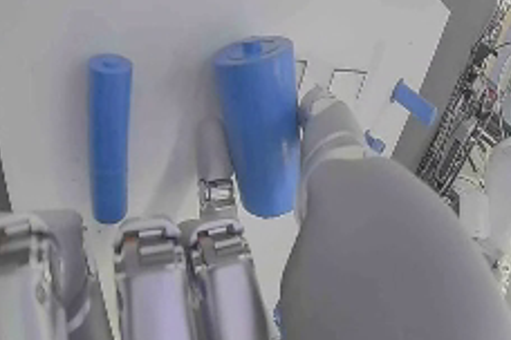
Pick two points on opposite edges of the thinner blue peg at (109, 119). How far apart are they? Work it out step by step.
Actual size ≈ 5.0 cm
Edge pixels: (109, 54), (109, 224)
Apparent size = 224 - 54 = 170 px
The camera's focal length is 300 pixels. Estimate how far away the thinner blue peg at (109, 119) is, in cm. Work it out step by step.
Depth = focal length × actual size / apparent size = 300 × 5.0 / 170 = 8.8 cm
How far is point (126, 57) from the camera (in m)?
0.093
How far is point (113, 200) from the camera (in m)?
0.098
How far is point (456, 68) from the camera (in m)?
0.466
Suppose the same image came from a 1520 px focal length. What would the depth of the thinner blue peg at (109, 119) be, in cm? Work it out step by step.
Depth = focal length × actual size / apparent size = 1520 × 5.0 / 170 = 44.7 cm
